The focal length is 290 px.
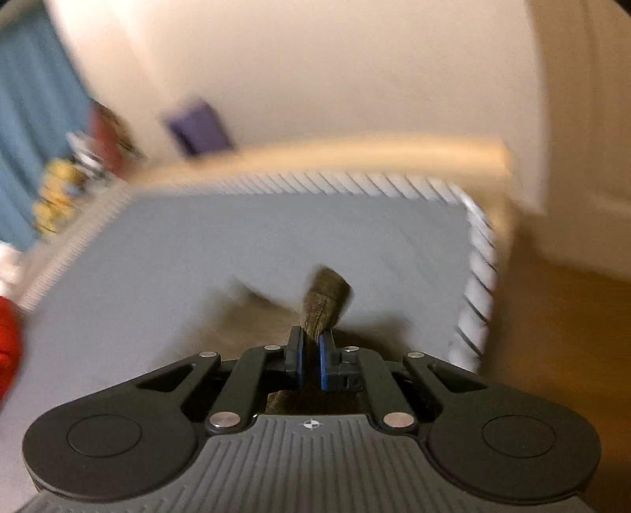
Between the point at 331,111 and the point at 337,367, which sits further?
the point at 331,111

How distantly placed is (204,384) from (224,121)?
1.289m

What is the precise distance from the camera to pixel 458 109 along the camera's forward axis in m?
0.596

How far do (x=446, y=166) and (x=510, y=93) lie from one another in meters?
0.361

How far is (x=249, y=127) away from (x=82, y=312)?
0.903 meters

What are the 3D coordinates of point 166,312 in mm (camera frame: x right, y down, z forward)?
(-248, 81, 445)

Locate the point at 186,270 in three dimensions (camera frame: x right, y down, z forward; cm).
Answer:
(-24.0, 1.3, 51.4)

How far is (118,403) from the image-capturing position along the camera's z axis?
5.3 cm

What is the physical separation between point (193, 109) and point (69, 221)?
792 millimetres

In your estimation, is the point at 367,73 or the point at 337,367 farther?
the point at 367,73

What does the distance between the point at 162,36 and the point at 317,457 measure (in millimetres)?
1511

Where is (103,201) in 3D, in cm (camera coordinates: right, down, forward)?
(-103.4, -30.6, 114.9)

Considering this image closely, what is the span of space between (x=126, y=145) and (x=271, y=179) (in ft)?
3.423

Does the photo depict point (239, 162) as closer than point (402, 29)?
No

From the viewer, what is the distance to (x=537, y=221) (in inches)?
25.89

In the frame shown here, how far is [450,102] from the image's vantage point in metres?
0.595

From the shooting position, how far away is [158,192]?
105.5 centimetres

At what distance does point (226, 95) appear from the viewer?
3.293 feet

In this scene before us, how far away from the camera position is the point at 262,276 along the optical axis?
0.418 meters

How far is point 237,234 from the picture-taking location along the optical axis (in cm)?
53.1

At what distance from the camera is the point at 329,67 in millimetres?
709

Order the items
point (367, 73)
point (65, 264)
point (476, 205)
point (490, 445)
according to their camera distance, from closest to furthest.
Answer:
point (490, 445) < point (476, 205) < point (367, 73) < point (65, 264)

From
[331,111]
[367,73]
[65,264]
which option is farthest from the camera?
[65,264]
